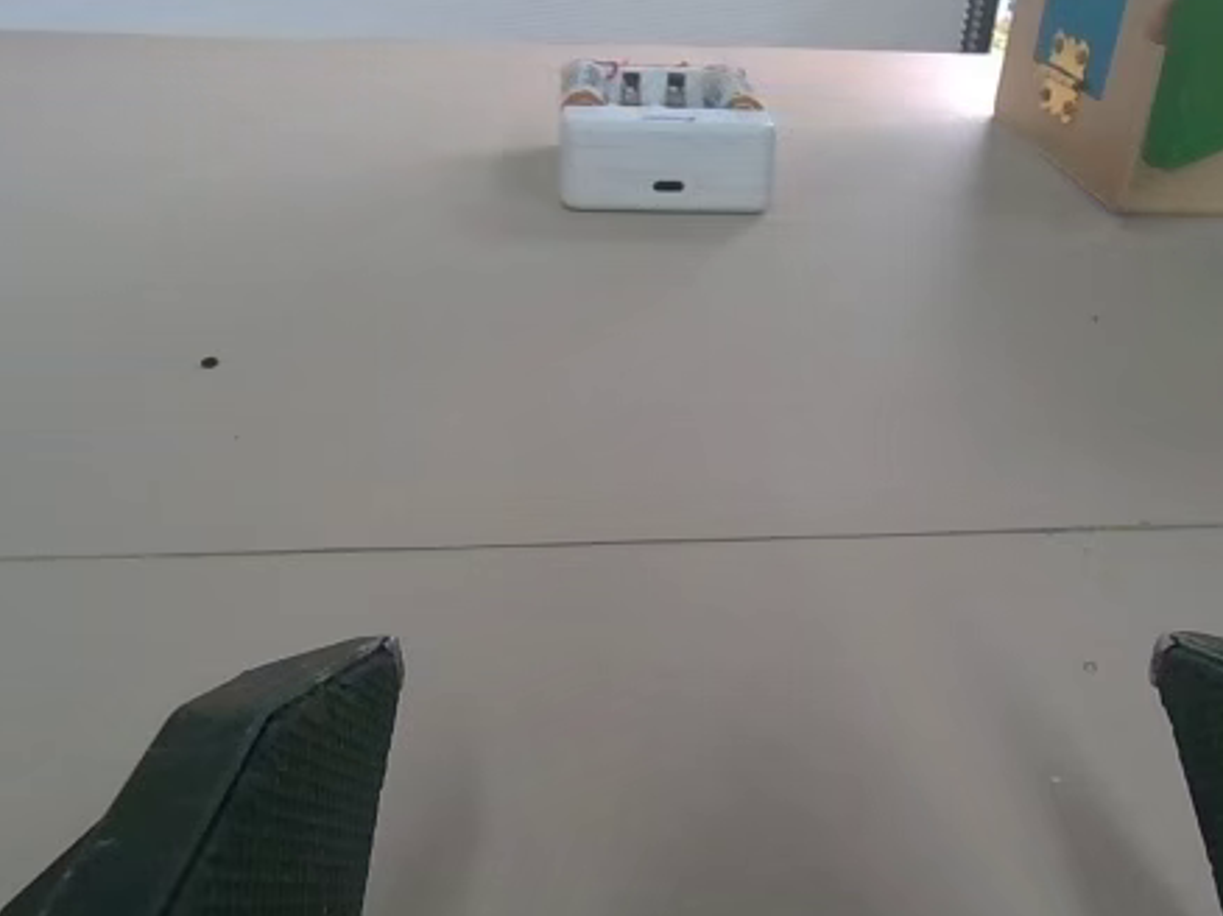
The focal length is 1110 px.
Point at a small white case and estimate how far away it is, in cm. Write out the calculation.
Location: (668, 135)
Edge pixels: (559, 136), (774, 136)
Size in pixels = 774 − 559 = 215 px
Actual size ≈ 6.0 cm
Distance = focal length × actual size / size in pixels = 1110 × 6.0 / 215 = 31.0 cm
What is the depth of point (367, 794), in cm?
9.9
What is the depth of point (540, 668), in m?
0.154
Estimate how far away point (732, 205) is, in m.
0.316
